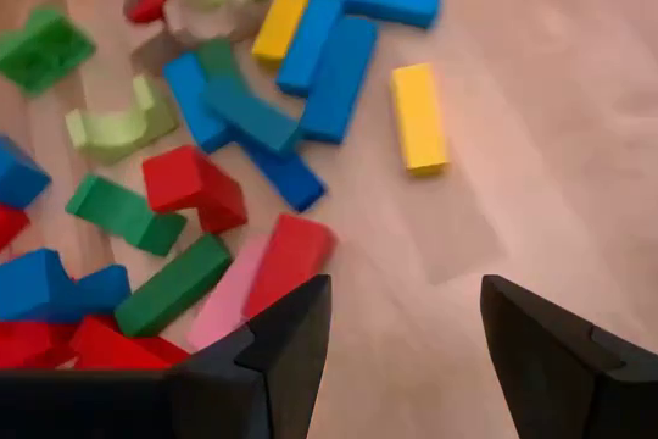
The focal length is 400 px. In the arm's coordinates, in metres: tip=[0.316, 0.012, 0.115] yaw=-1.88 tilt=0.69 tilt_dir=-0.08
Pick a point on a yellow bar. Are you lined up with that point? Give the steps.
Yellow bar: pixel (418, 120)
Spot straight below the gripper: (428, 319)
Gap right in the image ≈ 0.000 m
Gap up in the image ≈ 0.120 m
Image right, in the arm's axes = (cos(yaw), sin(yaw)) = (cos(-1.88), sin(-1.88)) = (-0.304, -0.953)
Image up, in the arm's axes = (-sin(yaw), cos(yaw)) = (0.953, -0.304)
Move = gap right · image right + gap up · image up = 0.000 · (-0.304, -0.953) + 0.120 · (0.953, -0.304) = (0.114, -0.036) m
Goal = tip + move = (0.316, 0.012) + (0.114, -0.036) = (0.430, -0.024) m
Distance to move = √(0.114² + (-0.036)²) = 0.120 m
Lined up (within 0.02 m)? 0.120 ≥ 0.02, so no
